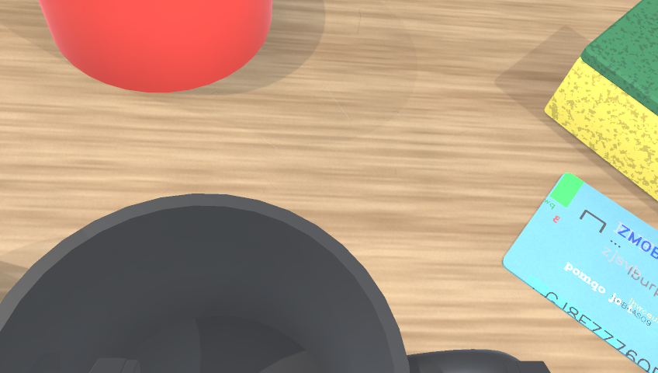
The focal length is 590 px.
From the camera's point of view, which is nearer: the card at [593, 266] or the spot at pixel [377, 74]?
The card at [593, 266] is nearer.

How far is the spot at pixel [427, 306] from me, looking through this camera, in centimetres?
20.1 cm or so.

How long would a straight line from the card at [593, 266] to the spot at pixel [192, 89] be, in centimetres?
16.7 cm

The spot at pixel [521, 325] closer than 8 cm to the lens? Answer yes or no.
No

